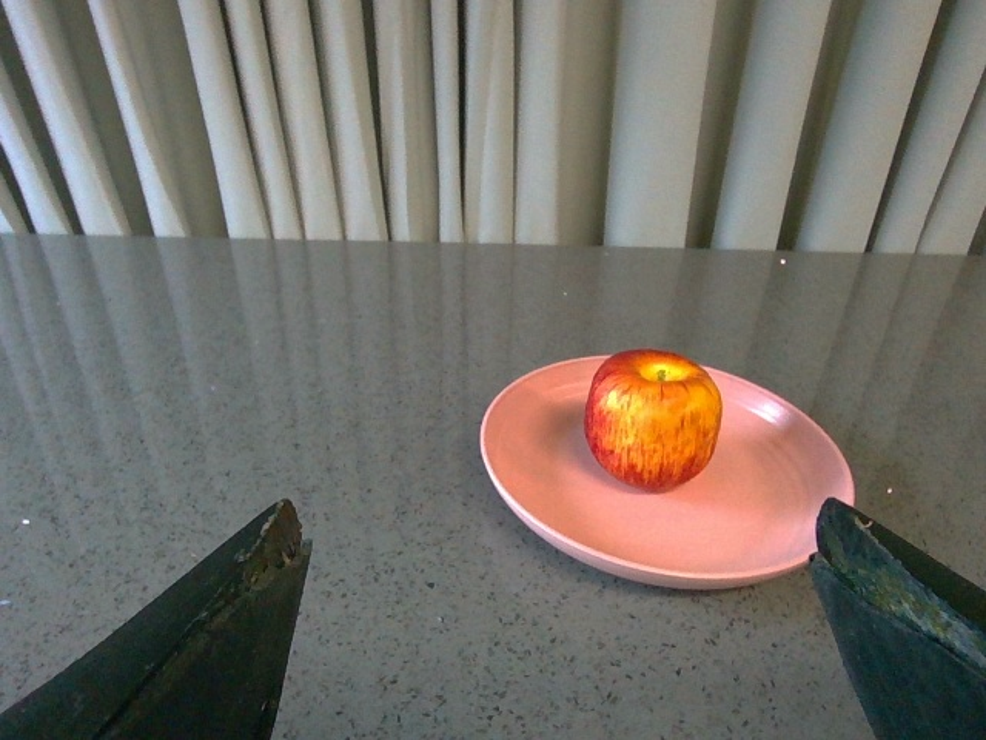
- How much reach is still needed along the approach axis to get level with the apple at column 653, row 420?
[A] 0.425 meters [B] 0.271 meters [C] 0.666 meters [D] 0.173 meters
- D
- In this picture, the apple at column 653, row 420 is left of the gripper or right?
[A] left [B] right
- B
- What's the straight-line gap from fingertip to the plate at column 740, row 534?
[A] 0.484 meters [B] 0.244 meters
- B
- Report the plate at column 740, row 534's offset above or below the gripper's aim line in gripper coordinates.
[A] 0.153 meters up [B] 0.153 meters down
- B
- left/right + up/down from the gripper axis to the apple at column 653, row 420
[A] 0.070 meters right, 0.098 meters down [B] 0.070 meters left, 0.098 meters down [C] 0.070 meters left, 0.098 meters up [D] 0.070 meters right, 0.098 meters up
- A
